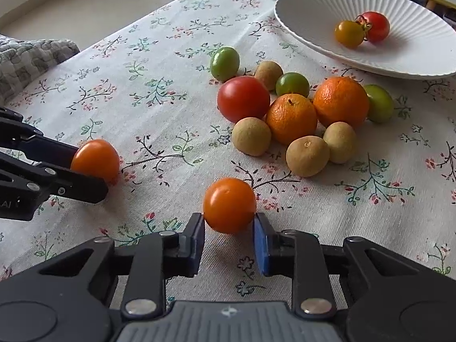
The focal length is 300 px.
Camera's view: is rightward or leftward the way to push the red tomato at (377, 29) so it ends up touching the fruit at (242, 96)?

leftward

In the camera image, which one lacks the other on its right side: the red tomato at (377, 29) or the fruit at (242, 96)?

the red tomato

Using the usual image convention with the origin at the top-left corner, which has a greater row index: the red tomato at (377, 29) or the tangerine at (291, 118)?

the tangerine

